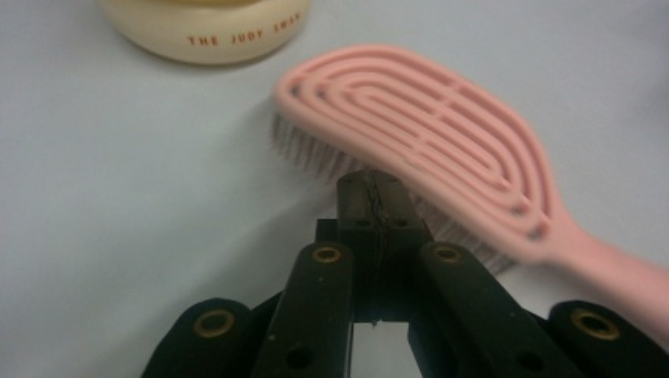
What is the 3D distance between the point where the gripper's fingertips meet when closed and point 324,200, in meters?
0.03

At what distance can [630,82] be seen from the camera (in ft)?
0.69

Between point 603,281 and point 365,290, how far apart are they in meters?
0.07

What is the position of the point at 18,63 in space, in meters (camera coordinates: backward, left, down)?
(-0.148, 0.137, -0.055)

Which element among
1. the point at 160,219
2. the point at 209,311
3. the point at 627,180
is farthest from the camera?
the point at 627,180

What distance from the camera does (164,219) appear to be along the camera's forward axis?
0.13 metres

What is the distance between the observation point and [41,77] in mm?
147

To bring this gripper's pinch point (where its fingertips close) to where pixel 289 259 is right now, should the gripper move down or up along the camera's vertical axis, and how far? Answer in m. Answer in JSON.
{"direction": "down", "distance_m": 0.019}

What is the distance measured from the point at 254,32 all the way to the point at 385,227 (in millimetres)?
113

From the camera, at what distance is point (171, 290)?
0.12 metres

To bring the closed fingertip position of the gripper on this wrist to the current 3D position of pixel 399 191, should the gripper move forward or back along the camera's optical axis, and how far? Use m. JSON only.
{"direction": "back", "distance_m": 0.020}

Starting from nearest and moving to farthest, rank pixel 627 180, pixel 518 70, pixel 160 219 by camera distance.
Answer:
pixel 160 219, pixel 627 180, pixel 518 70

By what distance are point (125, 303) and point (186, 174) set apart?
51mm

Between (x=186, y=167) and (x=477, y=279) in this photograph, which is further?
(x=186, y=167)

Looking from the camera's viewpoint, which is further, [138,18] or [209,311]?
[138,18]

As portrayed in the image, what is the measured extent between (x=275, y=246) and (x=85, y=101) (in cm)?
10.4

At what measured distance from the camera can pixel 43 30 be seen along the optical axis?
0.16m

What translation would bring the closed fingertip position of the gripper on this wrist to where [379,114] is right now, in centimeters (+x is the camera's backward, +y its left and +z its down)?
(-0.1, -0.5, -3.2)

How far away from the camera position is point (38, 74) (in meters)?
0.15

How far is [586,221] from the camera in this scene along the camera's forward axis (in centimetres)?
15.6

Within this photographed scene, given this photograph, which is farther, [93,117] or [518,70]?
[518,70]

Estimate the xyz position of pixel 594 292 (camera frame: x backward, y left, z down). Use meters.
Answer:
(-0.103, -0.079, 0.031)

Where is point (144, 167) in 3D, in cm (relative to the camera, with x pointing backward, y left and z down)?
(-13.5, 7.5, -0.8)

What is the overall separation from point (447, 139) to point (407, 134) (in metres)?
0.01

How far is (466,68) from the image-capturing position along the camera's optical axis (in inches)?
7.59

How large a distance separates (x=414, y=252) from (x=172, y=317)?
0.08 meters

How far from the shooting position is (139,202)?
5.04 inches
